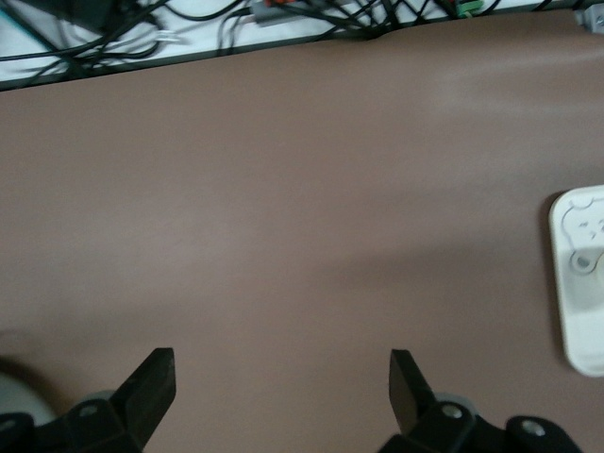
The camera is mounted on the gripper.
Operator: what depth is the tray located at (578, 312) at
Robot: 17.1 inches
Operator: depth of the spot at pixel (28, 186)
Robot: 17.4 inches
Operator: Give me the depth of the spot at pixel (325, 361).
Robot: 17.4 inches
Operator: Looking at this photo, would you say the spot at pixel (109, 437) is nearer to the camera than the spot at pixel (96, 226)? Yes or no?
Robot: yes
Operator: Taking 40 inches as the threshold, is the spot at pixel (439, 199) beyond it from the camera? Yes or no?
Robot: no
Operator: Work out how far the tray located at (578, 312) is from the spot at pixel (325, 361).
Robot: 12.2 inches
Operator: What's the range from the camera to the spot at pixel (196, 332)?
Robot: 17.4 inches
